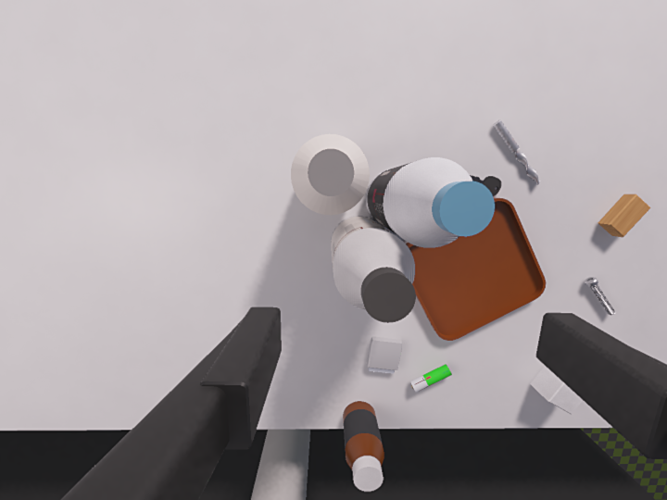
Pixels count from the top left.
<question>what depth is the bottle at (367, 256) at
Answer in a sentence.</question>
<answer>Along the camera's viewing axis, the bottle at (367, 256) is 20.3 cm out.</answer>
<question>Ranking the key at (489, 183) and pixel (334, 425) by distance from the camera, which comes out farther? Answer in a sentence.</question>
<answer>Of the key at (489, 183) and pixel (334, 425), the camera is farther from pixel (334, 425).</answer>
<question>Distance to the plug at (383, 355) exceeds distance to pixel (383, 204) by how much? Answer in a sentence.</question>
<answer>Relative to pixel (383, 204), the plug at (383, 355) is further back by 13.8 cm.</answer>
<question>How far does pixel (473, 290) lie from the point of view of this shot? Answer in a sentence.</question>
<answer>Pixel (473, 290) lies at roughly 37.0 cm from the camera.</answer>
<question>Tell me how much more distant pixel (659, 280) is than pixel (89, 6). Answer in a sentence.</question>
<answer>The distance from the camera to pixel (659, 280) minus the distance to pixel (89, 6) comes out to 7.0 cm.</answer>
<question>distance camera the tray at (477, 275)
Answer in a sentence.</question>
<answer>From the viewpoint of this photo, the tray at (477, 275) is 36.6 cm away.</answer>
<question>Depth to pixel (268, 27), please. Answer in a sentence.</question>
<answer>Pixel (268, 27) sits 31.3 cm from the camera.</answer>
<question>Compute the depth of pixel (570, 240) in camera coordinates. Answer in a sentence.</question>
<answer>Pixel (570, 240) is at a depth of 36.4 cm.</answer>
